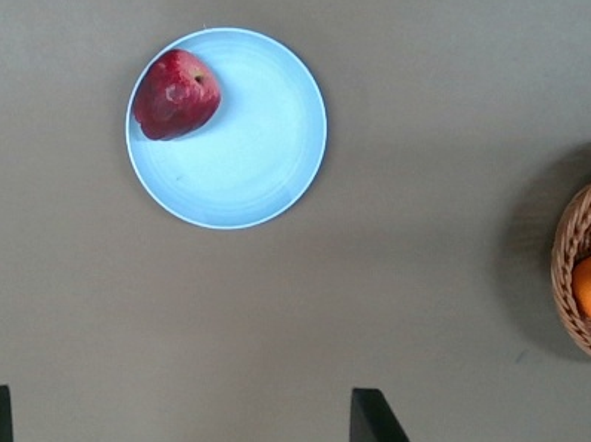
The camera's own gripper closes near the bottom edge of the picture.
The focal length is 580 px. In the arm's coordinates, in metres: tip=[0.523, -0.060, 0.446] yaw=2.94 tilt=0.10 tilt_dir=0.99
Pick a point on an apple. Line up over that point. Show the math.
Apple: pixel (177, 95)
Going straight down, the gripper lands at: (222, 190)
Error right in the image ≈ -0.037 m
Error up in the image ≈ 0.097 m
Image right, in the arm's axes = (cos(yaw), sin(yaw)) = (cos(2.94), sin(2.94)) = (-0.980, 0.200)
Image up, in the arm's axes = (-sin(yaw), cos(yaw)) = (-0.200, -0.980)
Move = error right × image right + error up × image up = -0.037 × (-0.980, 0.200) + 0.097 × (-0.200, -0.980) = (0.017, -0.102) m
Goal = tip + move = (0.523, -0.060) + (0.017, -0.102) = (0.540, -0.162) m
Length of the move = √(0.017² + (-0.102)²) = 0.103 m
Already lined up (within 0.02 m)? 0.103 ≥ 0.02, so no
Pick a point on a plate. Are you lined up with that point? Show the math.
Plate: pixel (259, 140)
Going straight down, the gripper lands at: (222, 190)
Error right in the image ≈ 0.039 m
Error up in the image ≈ 0.051 m
Image right, in the arm's axes = (cos(yaw), sin(yaw)) = (cos(2.94), sin(2.94)) = (-0.980, 0.200)
Image up, in the arm's axes = (-sin(yaw), cos(yaw)) = (-0.200, -0.980)
Move = error right × image right + error up × image up = 0.039 × (-0.980, 0.200) + 0.051 × (-0.200, -0.980) = (-0.048, -0.042) m
Goal = tip + move = (0.523, -0.060) + (-0.048, -0.042) = (0.475, -0.102) m
Length of the move = √((-0.048)² + (-0.042)²) = 0.064 m
Lined up (within 0.02 m)? 0.064 ≥ 0.02, so no
